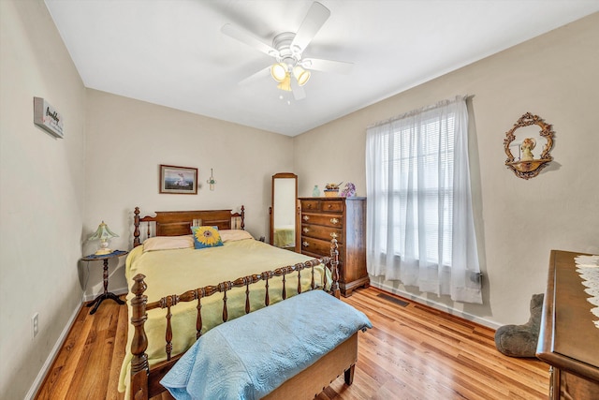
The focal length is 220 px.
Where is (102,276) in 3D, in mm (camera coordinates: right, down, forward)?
(-2622, 1022, 2926)

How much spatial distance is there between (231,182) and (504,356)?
4021mm

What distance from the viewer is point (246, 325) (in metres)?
1.34

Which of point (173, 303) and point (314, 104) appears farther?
point (314, 104)

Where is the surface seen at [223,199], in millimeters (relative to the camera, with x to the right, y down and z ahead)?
(-1370, -17, 3949)

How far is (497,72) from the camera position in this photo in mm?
2129

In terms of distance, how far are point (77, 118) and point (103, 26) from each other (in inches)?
46.8

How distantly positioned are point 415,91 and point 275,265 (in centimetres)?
267

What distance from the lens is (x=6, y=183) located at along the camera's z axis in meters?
1.20

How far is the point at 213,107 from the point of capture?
339 centimetres

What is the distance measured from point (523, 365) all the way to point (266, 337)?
6.71ft

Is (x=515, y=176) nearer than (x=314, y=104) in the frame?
Yes

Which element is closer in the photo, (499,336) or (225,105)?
(499,336)

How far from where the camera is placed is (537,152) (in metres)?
1.92

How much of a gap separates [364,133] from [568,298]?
2.85 metres

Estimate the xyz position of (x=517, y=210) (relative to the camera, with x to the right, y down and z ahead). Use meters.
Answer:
(2.01, 0.10, 2.03)

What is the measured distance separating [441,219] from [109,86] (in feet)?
14.3

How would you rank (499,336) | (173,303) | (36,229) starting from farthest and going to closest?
(499,336)
(36,229)
(173,303)

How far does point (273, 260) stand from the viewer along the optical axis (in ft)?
7.54

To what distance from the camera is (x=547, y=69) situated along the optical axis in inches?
74.0

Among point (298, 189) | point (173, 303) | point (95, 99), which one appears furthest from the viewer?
point (298, 189)

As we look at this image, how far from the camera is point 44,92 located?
1.67 m

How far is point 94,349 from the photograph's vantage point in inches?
75.0
